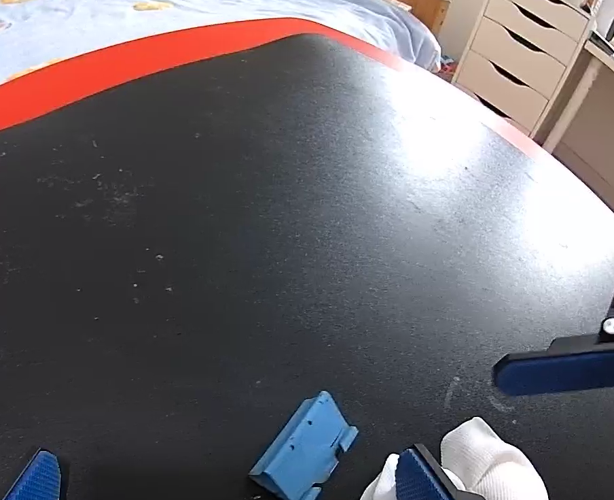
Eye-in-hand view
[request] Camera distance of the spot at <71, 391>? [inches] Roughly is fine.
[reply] 4 in.
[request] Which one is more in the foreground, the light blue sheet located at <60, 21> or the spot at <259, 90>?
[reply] The spot at <259, 90>.
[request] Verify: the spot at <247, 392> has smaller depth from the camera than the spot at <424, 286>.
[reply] Yes.
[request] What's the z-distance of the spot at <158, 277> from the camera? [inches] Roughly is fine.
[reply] 6 in.
